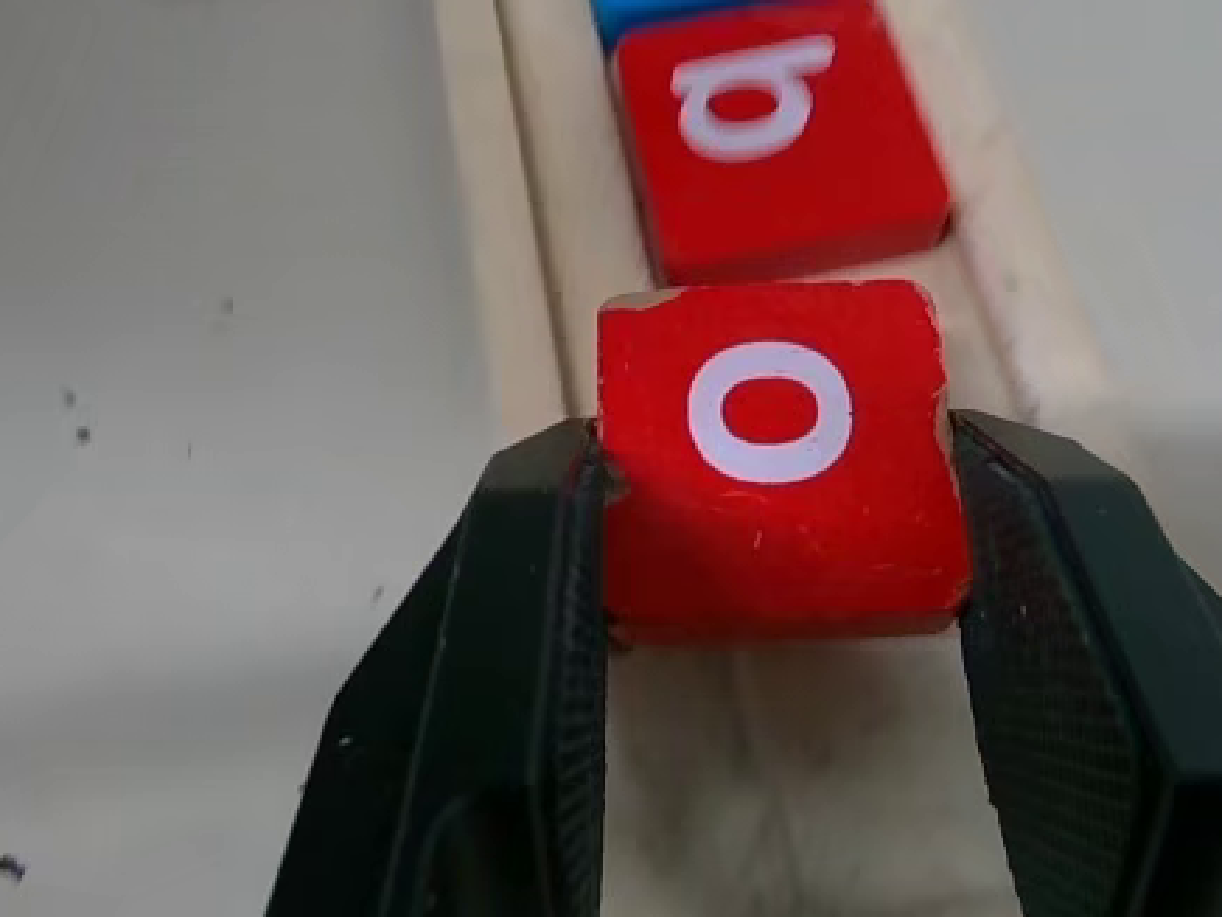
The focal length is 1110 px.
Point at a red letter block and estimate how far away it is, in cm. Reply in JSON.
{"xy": [772, 413], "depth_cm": 9.3}
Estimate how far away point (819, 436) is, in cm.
9.1
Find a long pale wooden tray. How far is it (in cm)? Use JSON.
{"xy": [802, 834], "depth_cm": 9.5}
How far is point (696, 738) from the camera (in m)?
0.099
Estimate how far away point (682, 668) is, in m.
0.102
